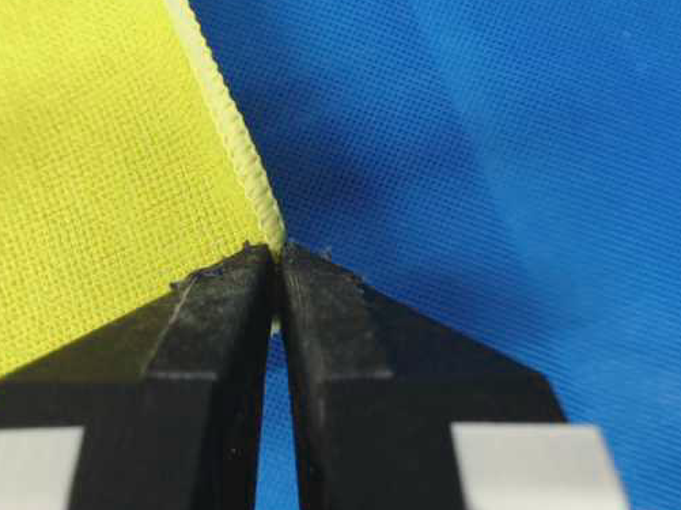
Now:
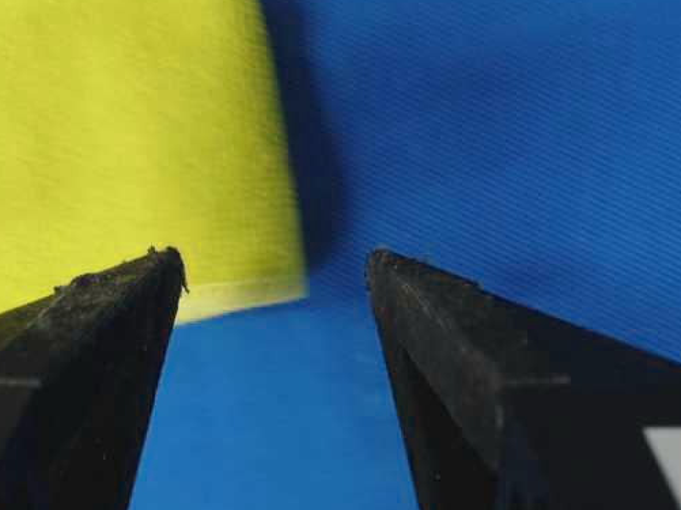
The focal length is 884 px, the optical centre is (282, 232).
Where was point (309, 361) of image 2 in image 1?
out of view
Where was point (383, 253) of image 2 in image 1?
on the gripper
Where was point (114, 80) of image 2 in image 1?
out of view
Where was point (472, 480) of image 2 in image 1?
on the gripper
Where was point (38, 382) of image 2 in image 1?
on the gripper
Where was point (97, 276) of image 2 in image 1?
on the gripper
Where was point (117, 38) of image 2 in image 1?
out of view
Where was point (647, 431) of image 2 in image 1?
on the gripper
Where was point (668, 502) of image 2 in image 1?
on the gripper
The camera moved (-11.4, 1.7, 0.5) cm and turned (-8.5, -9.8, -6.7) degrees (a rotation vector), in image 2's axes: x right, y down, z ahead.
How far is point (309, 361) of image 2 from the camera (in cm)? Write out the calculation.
Same point in image 1: out of view, so can't triangulate
Depth ≈ 21.5 cm
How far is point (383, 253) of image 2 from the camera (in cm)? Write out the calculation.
Same point in image 1: it moves with the camera, so can't triangulate
Depth ≈ 15.3 cm
